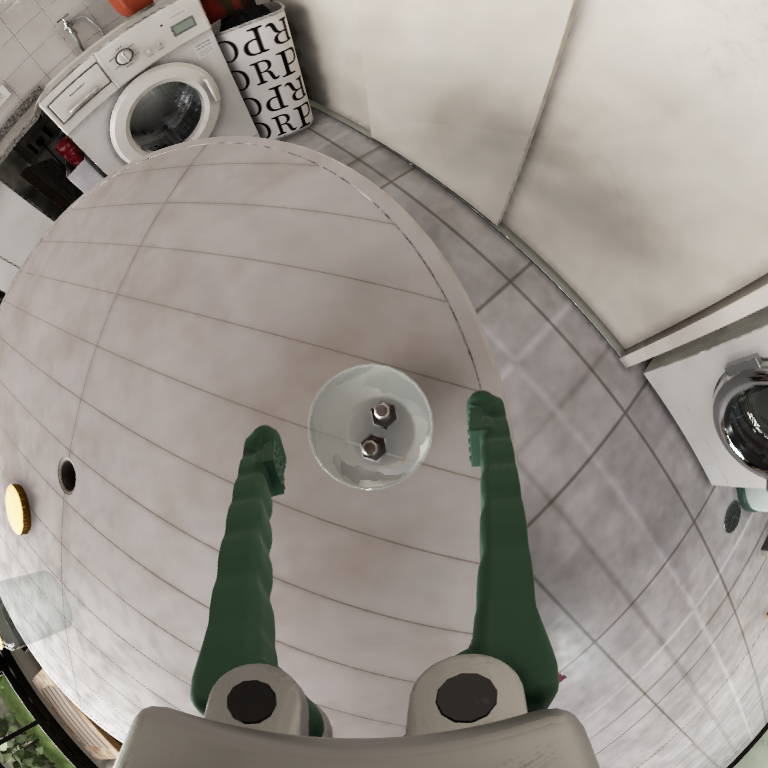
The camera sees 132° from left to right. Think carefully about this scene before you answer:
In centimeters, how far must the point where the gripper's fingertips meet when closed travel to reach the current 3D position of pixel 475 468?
9.9

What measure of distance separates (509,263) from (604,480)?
79.4 cm

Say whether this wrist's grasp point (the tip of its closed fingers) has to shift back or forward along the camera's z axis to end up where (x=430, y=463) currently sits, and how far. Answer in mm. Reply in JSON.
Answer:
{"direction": "forward", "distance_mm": 60}

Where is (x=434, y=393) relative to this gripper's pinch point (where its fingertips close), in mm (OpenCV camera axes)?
(42, -17, 69)

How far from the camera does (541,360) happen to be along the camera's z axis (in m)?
0.97

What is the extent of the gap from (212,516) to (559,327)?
1083 mm

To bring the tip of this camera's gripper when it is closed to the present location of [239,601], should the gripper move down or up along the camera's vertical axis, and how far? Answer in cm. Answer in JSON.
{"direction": "down", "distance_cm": 2.6}

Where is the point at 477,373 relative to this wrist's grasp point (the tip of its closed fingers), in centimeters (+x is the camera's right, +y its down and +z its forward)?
(7.5, -3.2, 7.0)

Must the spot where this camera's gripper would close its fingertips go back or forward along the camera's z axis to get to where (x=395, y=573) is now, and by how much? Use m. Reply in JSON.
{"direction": "forward", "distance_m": 0.047}

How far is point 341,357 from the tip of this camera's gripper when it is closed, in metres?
0.09

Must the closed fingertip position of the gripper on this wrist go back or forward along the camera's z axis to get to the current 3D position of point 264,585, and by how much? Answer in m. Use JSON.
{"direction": "back", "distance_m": 0.097}

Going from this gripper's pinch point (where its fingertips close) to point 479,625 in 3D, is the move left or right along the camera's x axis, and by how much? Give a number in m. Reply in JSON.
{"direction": "right", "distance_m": 0.023}

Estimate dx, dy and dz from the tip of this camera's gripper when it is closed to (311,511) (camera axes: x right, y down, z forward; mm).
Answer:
(-48, 70, 59)

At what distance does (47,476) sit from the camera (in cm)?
24.8

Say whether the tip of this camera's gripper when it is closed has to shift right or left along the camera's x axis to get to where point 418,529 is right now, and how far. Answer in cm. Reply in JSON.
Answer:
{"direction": "right", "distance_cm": 3.0}

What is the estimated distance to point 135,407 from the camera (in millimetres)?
254

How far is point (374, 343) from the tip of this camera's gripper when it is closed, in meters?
0.10

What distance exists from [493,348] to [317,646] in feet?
3.05

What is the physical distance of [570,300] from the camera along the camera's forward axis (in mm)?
997

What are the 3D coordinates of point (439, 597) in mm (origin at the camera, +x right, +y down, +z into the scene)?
(42, 160, 213)
